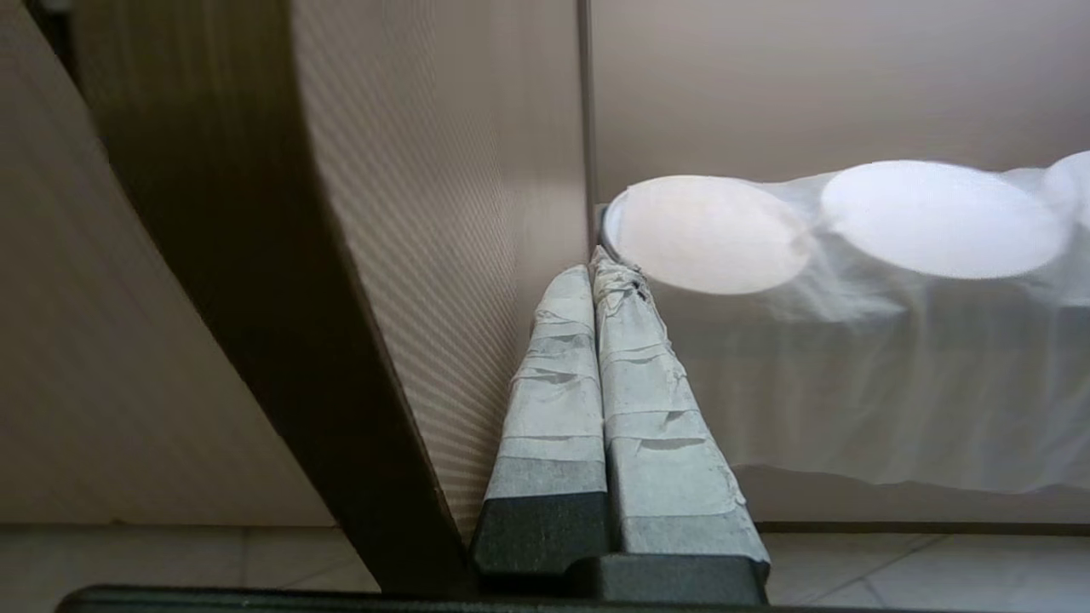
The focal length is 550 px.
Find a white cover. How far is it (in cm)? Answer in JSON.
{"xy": [887, 369], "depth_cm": 60.7}
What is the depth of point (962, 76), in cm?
73.8
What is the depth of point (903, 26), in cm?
70.6
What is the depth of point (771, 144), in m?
0.820
